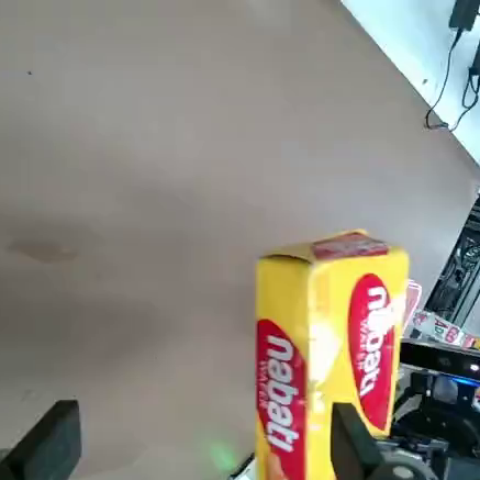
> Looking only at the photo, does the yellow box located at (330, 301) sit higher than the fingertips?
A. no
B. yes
B
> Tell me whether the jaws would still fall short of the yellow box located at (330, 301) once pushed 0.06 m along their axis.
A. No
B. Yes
A
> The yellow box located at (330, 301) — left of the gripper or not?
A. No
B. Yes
A
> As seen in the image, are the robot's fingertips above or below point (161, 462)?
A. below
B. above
B
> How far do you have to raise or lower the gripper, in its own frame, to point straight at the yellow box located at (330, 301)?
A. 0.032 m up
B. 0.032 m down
A
